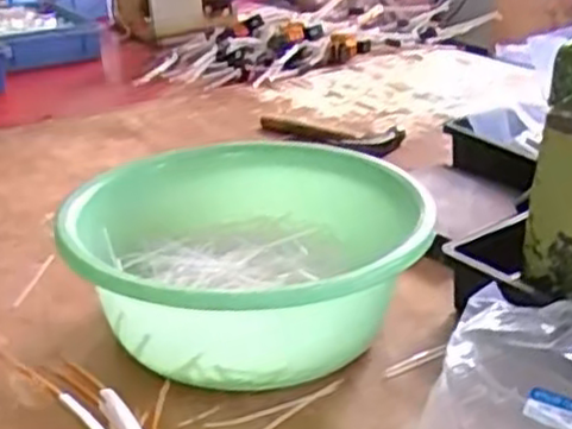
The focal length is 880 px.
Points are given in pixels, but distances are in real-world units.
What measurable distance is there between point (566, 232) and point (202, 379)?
320 millimetres

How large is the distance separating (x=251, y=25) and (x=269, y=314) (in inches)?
43.88

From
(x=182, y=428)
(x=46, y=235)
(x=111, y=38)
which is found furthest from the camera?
(x=111, y=38)

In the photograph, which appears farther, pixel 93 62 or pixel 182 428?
pixel 93 62

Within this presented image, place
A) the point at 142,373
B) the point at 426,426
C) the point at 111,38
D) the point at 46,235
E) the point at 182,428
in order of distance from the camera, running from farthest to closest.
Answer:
the point at 111,38 → the point at 46,235 → the point at 142,373 → the point at 182,428 → the point at 426,426

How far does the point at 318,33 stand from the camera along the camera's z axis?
5.243 ft

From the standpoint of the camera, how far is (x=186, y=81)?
1546 mm

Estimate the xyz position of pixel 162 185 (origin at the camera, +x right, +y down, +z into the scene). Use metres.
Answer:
(-0.119, -0.027, 0.841)

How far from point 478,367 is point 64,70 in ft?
4.181

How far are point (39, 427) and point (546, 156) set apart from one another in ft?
1.503

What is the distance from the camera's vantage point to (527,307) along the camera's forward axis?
2.309ft

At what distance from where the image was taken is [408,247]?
66.8cm

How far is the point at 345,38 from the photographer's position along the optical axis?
5.352 feet

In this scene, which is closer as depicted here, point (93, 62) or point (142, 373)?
point (142, 373)

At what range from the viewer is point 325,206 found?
2.852 feet

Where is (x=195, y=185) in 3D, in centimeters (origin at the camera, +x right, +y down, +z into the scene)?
(-8.8, -2.8, 85.5)

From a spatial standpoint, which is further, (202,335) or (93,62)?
(93,62)

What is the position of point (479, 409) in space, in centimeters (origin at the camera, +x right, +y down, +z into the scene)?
(13.4, 13.4, 60.4)

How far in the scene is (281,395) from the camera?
69.2cm

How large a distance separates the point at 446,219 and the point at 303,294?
35.4cm

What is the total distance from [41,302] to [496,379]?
0.461 m

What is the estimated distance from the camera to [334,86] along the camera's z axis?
59.67 inches

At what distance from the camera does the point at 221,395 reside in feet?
2.279
